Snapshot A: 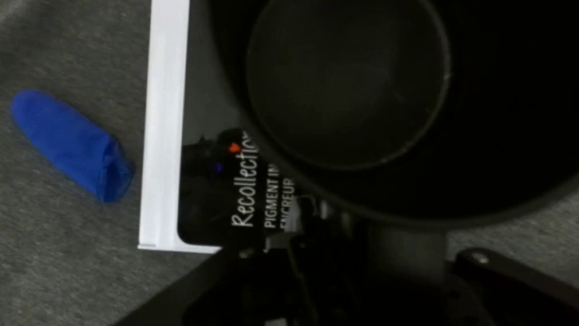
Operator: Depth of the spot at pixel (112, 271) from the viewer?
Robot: About 0.194 m
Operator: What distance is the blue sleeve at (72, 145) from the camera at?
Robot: About 0.179 m
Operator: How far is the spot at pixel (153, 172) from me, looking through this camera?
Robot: About 0.182 m
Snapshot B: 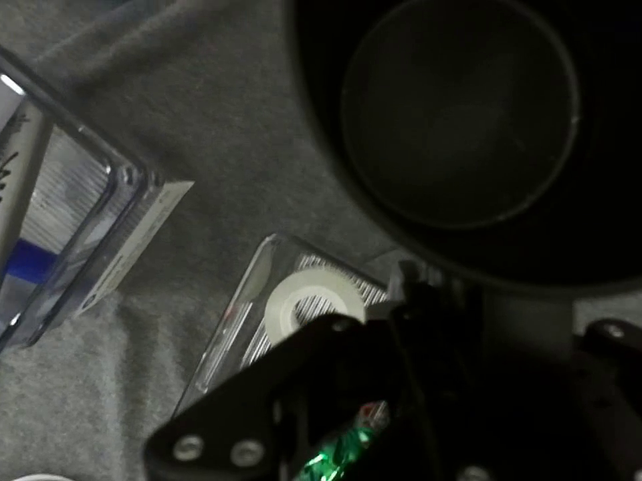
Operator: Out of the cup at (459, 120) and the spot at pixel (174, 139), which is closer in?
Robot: The cup at (459, 120)
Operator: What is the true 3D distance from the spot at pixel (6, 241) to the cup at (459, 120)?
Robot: About 0.186 m
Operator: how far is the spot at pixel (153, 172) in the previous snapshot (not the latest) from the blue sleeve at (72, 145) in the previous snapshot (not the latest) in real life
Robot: About 0.037 m
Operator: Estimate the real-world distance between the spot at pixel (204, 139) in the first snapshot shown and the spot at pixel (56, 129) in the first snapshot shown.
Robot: About 0.066 m
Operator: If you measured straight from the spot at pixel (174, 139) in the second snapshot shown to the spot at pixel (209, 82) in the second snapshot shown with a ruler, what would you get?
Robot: About 0.038 m
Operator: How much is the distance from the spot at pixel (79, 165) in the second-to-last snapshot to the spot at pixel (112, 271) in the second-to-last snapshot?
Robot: About 0.053 m
